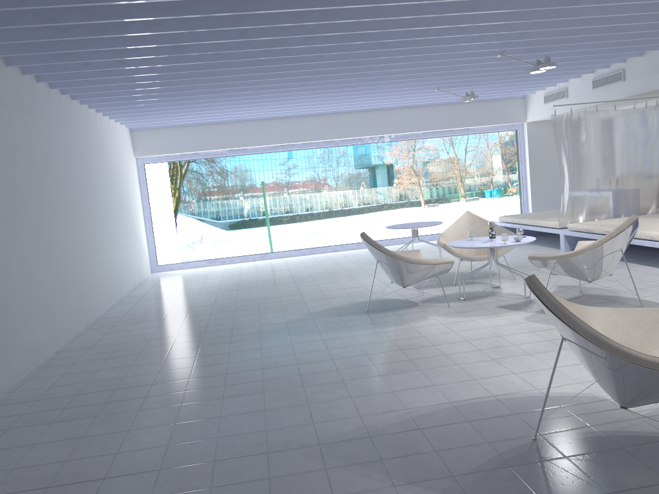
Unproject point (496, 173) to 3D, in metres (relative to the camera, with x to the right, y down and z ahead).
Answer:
(3.61, -1.59, 12.34)

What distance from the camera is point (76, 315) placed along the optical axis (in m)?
5.74

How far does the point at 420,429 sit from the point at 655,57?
6.46 m

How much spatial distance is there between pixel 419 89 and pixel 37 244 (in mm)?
5637

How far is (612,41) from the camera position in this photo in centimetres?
613

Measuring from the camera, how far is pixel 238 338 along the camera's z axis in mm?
4899

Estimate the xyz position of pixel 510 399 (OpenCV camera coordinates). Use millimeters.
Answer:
(969, 817, 3062)

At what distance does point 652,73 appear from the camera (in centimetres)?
716

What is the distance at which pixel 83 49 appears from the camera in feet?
14.5

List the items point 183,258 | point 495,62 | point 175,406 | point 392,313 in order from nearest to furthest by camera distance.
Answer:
point 175,406 < point 392,313 < point 495,62 < point 183,258

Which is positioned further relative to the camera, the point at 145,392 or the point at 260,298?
the point at 260,298

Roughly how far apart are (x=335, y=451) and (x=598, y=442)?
45.9 inches

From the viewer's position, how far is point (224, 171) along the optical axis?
37.9 feet

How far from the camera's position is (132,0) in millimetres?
3469

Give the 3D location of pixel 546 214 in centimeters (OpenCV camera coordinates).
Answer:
(349, -52, 920)

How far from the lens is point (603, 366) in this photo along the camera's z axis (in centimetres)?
224

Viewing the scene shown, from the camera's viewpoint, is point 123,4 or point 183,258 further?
point 183,258

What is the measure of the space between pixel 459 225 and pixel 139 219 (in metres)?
5.39

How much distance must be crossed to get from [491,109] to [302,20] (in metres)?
6.88

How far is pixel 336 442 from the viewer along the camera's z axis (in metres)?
2.76

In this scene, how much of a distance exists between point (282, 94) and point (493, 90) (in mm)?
3632

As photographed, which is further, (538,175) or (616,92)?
(538,175)

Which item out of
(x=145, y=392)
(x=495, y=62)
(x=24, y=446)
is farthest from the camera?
(x=495, y=62)
